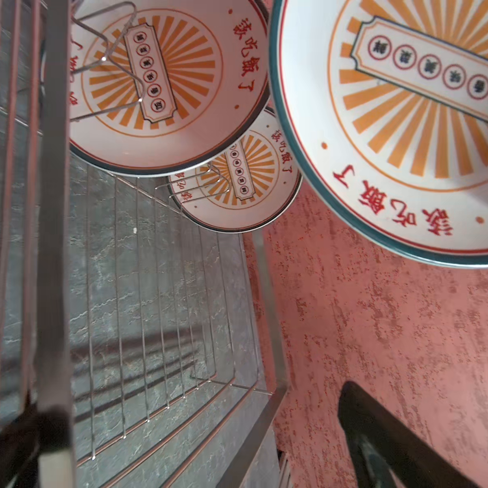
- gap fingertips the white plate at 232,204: 282 mm
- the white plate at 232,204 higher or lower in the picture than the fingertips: higher
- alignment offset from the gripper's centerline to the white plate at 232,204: 38 mm right; 33 mm down
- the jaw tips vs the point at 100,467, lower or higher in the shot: higher
